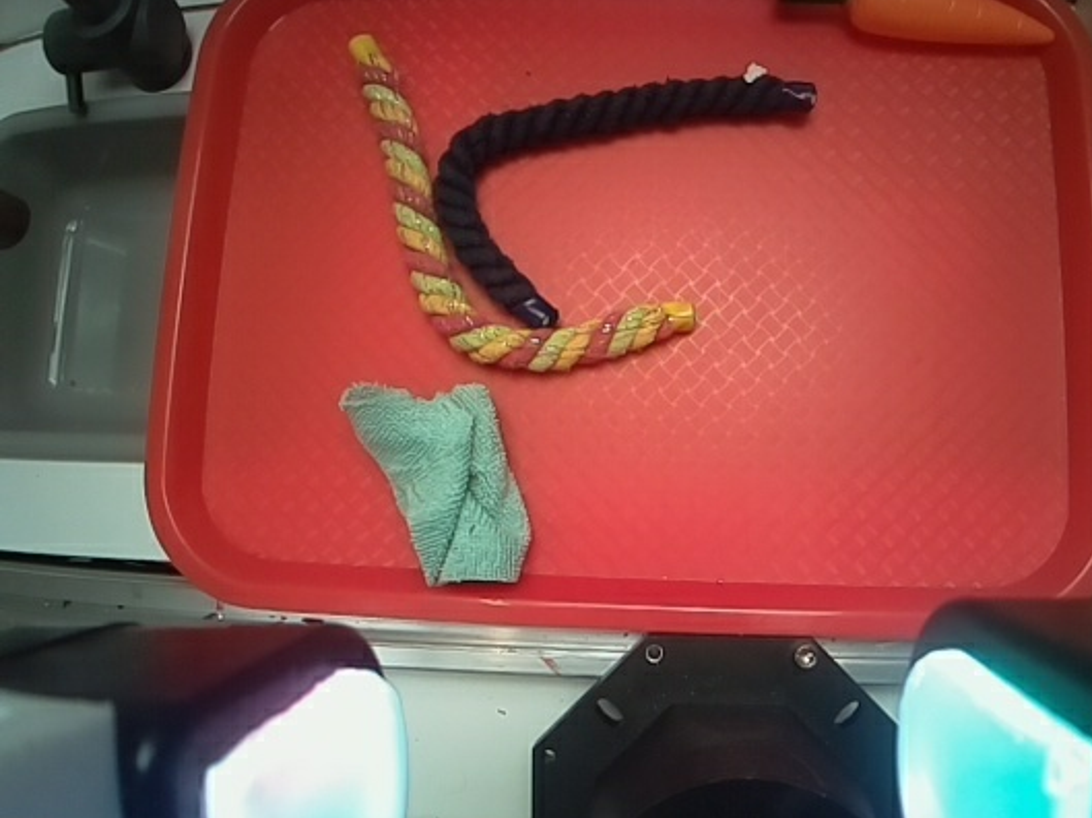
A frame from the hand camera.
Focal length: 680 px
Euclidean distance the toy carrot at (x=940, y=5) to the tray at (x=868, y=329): 14.3 cm
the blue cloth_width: 4.7 cm
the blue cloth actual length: 8.1 cm
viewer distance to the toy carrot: 27.5 cm
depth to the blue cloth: 25.9 cm
